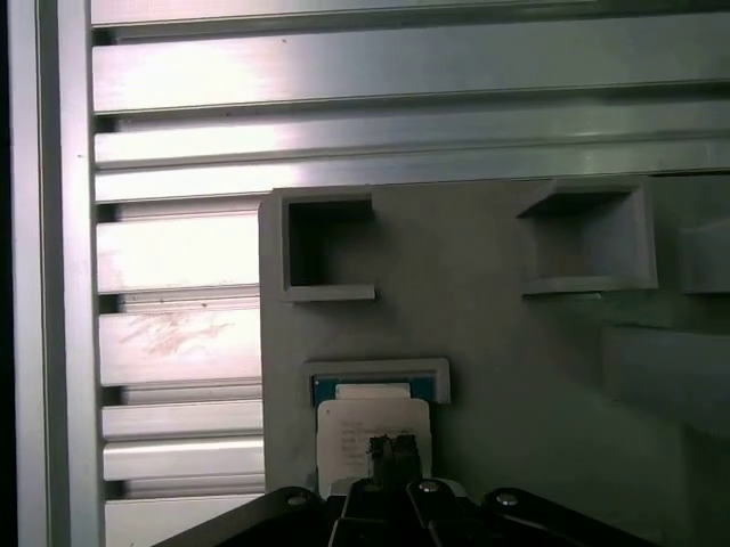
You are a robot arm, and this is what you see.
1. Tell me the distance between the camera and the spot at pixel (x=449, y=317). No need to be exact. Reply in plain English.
Roughly 187 millimetres from the viewpoint.
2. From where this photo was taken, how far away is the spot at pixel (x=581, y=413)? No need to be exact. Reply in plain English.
I'd estimate 185 millimetres.
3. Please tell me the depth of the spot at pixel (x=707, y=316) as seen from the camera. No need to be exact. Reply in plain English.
187 millimetres or so.
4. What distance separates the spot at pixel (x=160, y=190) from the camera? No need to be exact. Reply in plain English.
I'd estimate 198 millimetres.
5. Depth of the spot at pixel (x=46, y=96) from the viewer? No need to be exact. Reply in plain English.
It's roughly 198 millimetres from the lens.
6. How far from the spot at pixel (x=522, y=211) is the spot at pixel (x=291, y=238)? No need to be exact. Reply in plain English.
My estimate is 94 millimetres.
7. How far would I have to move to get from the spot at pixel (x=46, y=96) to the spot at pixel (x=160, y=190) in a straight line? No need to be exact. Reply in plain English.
The distance is about 66 millimetres.
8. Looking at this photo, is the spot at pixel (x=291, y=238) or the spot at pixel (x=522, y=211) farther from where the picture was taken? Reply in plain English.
That's the spot at pixel (x=522, y=211).
